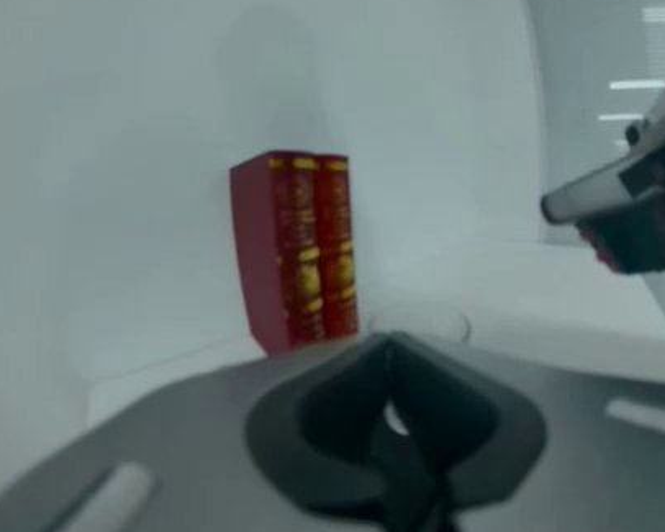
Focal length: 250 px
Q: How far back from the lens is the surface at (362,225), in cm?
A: 53.0
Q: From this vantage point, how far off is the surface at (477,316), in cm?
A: 39.8
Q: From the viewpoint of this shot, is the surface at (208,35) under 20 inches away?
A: Yes
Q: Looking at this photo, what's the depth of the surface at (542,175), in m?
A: 0.658
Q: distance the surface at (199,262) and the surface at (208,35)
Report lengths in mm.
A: 342
